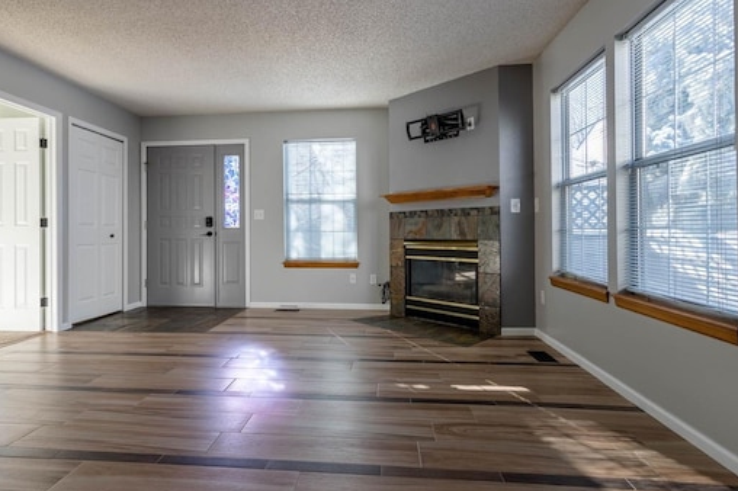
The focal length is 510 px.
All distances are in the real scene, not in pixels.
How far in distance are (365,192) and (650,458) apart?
4198 mm

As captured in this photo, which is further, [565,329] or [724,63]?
[565,329]

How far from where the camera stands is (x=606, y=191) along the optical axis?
303 cm

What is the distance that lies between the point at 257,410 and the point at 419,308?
2.94 m

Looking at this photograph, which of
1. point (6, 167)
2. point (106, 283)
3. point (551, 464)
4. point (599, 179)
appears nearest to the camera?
point (551, 464)

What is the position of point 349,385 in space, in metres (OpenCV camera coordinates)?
(-0.12, 0.79, 2.84)

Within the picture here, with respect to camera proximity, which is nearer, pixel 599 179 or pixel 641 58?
pixel 641 58

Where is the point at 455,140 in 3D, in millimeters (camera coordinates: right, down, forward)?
(786, -969, 4735)

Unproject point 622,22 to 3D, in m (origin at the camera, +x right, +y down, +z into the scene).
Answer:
(1.33, -1.18, 2.78)

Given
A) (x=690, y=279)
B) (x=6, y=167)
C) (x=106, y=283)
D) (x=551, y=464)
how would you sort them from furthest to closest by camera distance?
(x=106, y=283), (x=6, y=167), (x=690, y=279), (x=551, y=464)

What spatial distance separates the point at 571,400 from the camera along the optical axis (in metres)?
2.67

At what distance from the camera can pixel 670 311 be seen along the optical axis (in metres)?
2.26

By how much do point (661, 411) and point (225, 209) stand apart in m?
4.84

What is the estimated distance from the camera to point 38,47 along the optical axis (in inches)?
143

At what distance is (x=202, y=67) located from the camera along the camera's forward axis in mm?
4210

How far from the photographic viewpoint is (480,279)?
451 centimetres

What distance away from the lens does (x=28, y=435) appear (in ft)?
6.71

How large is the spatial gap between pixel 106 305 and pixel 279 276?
191 cm

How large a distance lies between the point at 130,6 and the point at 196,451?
8.75 ft

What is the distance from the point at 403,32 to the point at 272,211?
286 centimetres

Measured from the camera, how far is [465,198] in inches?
183

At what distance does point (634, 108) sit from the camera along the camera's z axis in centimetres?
276

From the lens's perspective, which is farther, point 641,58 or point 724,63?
point 641,58
